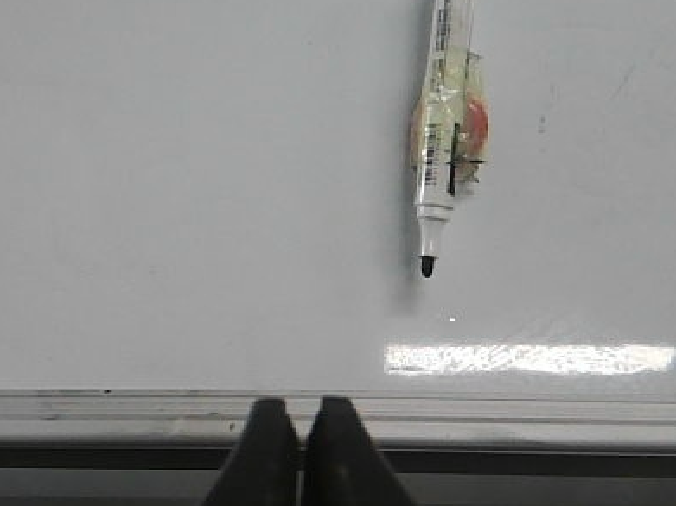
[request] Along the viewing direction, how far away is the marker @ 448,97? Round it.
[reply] ~32 cm.
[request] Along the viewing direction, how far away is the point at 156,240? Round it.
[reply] ~33 cm.
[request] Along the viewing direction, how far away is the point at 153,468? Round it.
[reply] ~32 cm.
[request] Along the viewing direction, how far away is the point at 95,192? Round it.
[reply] ~33 cm.
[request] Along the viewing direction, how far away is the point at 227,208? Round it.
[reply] ~33 cm.
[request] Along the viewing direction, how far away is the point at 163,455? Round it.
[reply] ~32 cm.
